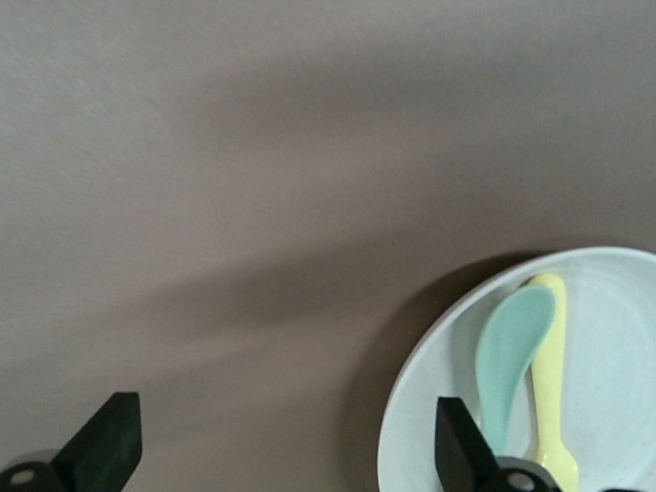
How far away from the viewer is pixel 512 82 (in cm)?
22.8

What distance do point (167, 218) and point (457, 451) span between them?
148mm

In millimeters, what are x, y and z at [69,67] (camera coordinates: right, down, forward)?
(-101, -69, 190)

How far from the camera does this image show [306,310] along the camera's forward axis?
239 mm

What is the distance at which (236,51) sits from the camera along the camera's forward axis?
0.659ft

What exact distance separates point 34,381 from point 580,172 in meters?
0.28

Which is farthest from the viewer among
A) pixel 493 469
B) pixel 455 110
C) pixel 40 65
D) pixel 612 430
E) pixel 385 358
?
pixel 612 430

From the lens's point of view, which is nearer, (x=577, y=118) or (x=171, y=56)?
(x=171, y=56)

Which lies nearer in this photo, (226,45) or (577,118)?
(226,45)

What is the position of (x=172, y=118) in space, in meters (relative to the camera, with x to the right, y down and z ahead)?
(-0.064, -0.053, 0.203)

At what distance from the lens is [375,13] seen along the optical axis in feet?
0.68

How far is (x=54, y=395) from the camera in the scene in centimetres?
22.6

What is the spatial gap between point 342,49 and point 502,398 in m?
0.18

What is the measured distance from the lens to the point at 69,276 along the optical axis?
212 mm

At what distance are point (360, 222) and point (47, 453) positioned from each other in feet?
0.57

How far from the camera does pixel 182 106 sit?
7.98 inches

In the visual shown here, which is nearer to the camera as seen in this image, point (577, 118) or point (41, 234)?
point (41, 234)

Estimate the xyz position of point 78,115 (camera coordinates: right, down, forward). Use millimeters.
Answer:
(-100, -52, 196)

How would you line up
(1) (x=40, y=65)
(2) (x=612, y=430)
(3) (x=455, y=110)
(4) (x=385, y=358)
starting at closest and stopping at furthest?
(1) (x=40, y=65) → (3) (x=455, y=110) → (4) (x=385, y=358) → (2) (x=612, y=430)

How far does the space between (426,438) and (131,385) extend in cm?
15.4

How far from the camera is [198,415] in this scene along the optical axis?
243mm

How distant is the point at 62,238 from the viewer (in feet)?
0.68

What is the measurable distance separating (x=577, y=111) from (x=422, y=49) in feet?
0.28
